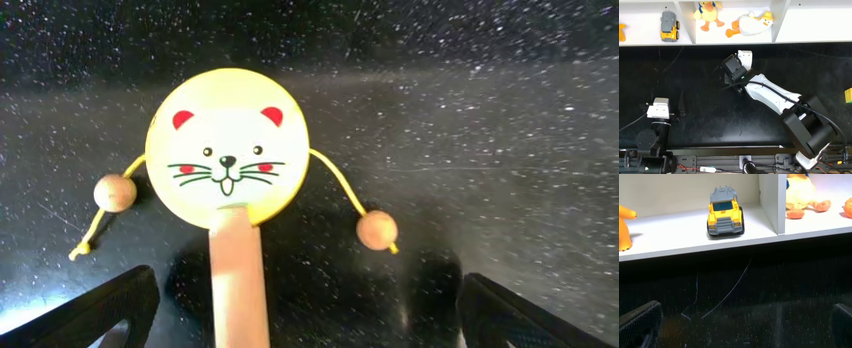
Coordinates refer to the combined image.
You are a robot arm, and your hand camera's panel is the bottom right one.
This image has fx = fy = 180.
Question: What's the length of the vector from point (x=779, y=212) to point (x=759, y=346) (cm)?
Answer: 19.9

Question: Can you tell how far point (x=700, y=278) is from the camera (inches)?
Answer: 15.0

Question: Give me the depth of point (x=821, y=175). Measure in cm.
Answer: 38.9

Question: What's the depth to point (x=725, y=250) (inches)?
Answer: 18.4

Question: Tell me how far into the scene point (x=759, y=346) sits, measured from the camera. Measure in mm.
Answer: 239

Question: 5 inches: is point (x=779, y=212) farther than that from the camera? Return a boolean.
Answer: true

